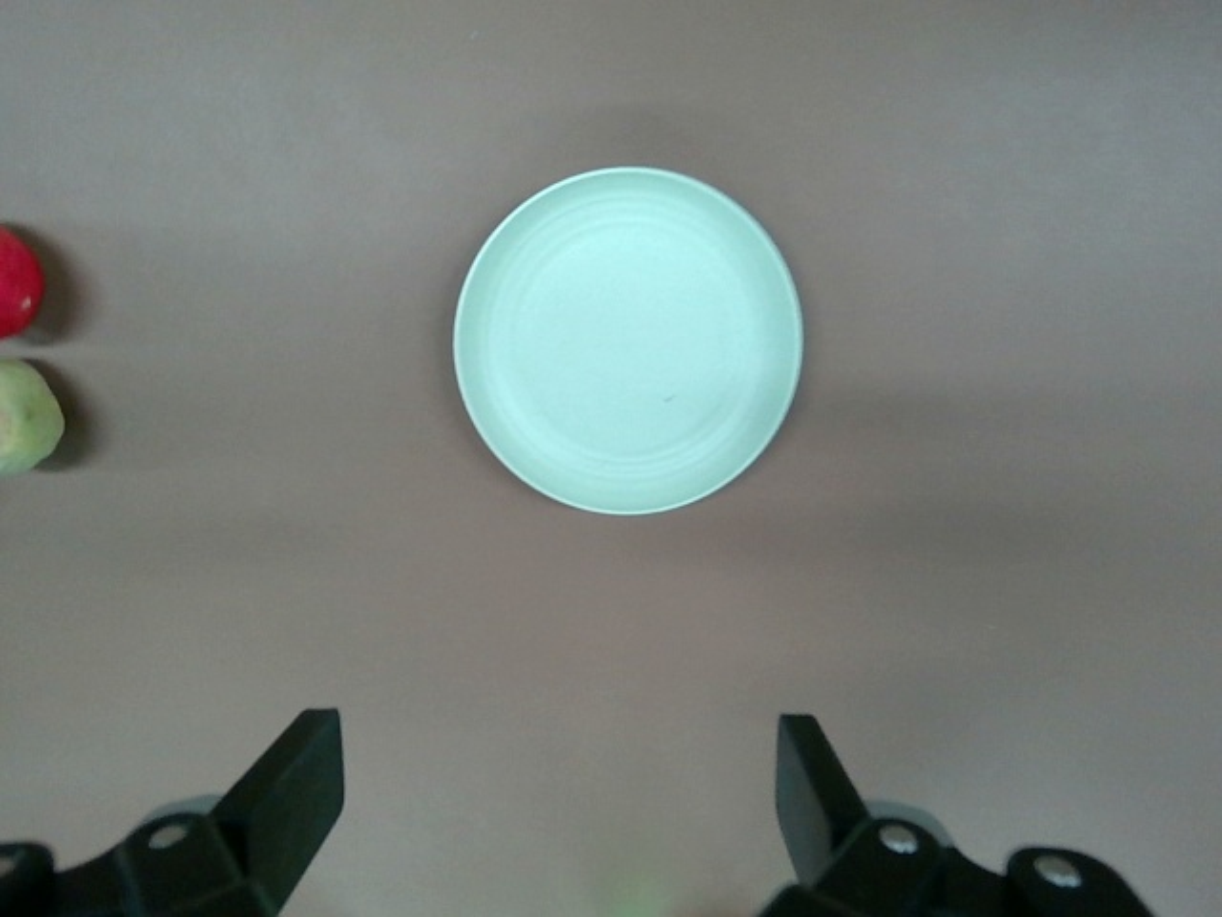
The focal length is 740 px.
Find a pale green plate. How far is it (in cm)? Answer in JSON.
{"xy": [631, 319], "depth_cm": 49.5}
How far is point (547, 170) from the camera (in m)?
0.475
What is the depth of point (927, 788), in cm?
59.7
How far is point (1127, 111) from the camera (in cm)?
46.4
